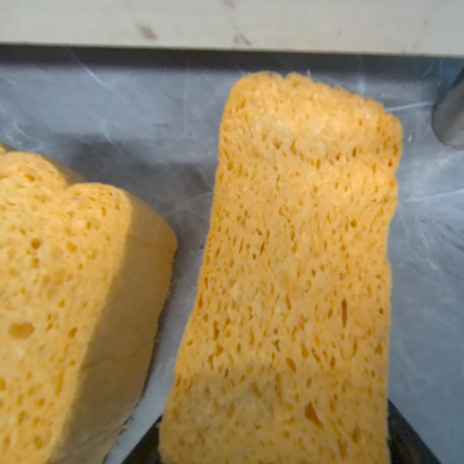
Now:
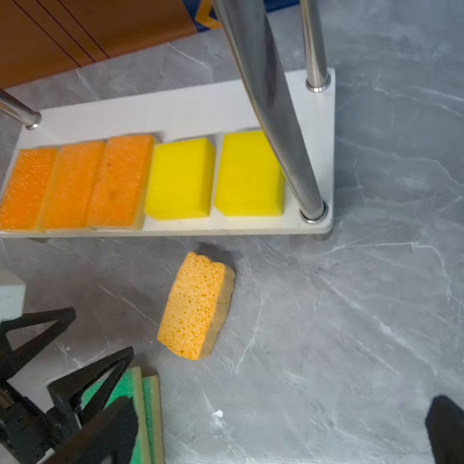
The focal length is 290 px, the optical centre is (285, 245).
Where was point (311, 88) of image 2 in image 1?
out of view
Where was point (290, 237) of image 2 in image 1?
hidden
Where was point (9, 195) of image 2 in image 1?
out of view
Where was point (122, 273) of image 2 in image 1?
out of view
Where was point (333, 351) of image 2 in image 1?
out of view
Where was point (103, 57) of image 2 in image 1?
out of view
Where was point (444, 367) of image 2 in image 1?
out of view
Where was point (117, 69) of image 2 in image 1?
out of view
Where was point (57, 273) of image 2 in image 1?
out of view
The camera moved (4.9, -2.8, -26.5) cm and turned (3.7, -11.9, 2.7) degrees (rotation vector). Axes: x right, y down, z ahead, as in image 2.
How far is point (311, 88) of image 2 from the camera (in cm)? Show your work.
Match in image 1: out of view, so can't triangulate
Estimated depth ≈ 35.2 cm
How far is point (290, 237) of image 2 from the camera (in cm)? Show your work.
Match in image 1: hidden, so can't triangulate
Estimated depth ≈ 38.0 cm
